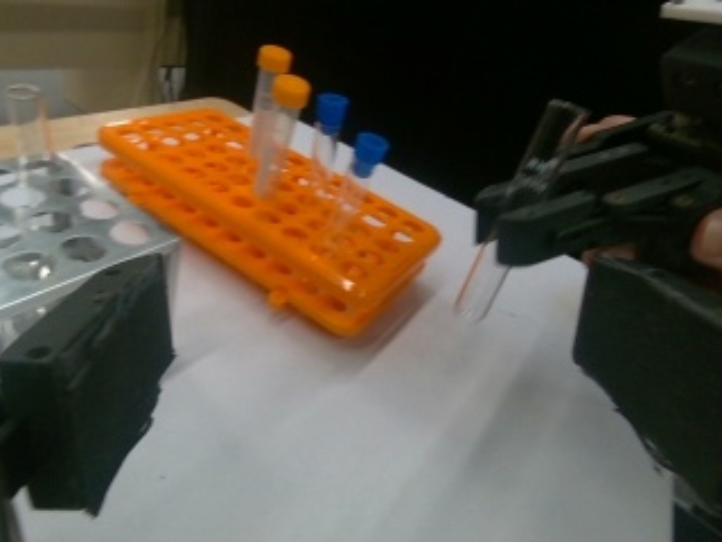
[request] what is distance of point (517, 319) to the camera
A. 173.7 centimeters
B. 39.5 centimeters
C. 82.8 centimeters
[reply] B.
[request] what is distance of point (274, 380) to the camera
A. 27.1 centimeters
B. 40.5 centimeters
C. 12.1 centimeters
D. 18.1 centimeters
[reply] A.
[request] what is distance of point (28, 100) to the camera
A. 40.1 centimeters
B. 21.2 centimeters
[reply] B.
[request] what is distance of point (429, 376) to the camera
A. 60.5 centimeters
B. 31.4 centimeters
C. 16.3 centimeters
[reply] B.
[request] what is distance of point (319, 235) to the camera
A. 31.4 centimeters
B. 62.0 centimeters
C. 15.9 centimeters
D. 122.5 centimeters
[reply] A.
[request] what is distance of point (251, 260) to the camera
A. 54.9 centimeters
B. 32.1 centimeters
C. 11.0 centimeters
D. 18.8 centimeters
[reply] B.
